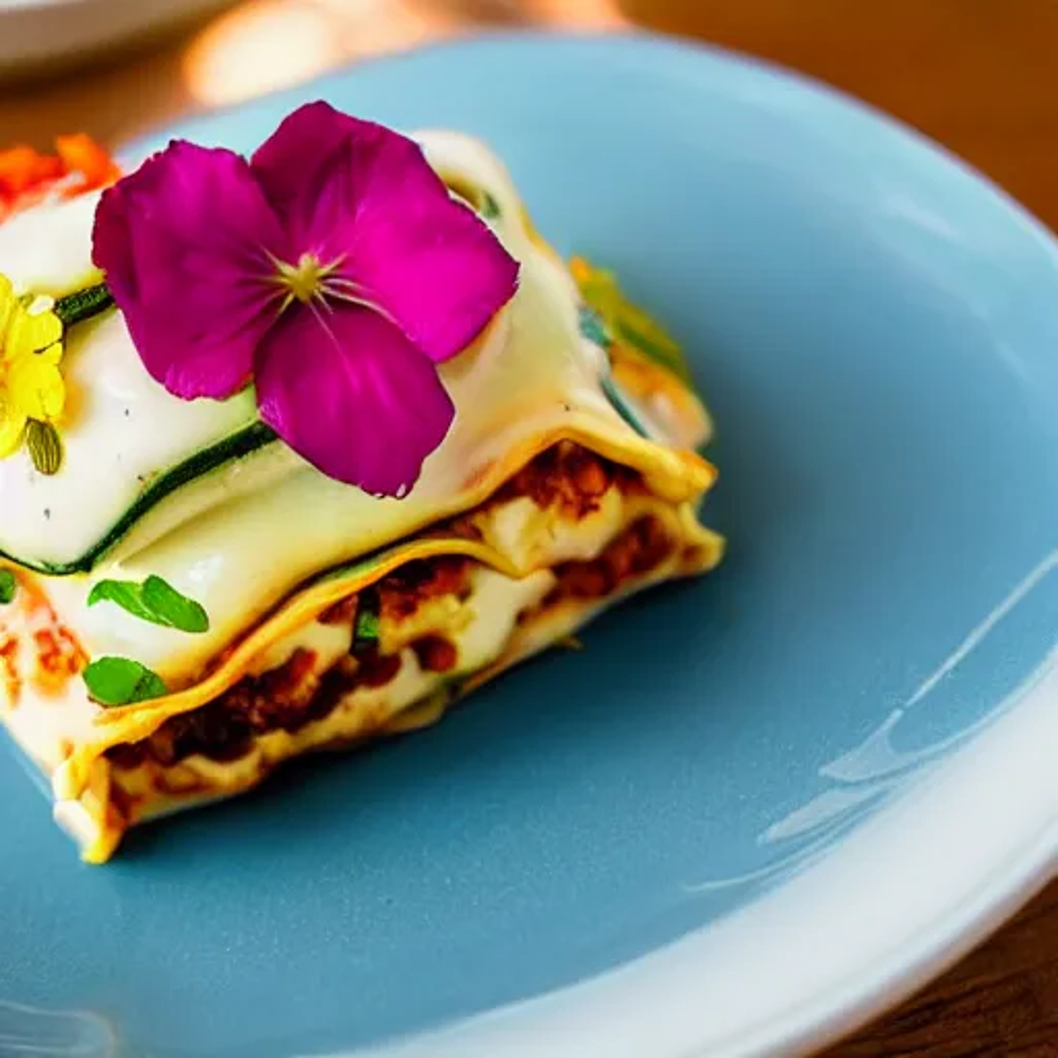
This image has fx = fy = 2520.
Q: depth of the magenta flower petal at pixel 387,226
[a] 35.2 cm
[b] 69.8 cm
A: a
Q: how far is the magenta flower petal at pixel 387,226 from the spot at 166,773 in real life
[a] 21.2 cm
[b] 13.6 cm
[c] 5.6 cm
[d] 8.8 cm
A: d
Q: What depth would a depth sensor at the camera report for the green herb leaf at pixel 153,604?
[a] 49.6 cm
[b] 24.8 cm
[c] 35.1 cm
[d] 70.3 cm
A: c
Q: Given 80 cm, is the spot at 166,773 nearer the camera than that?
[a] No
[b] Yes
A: b
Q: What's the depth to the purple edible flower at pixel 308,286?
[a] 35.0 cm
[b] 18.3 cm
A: a
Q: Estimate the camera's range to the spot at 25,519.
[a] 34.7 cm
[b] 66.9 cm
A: a
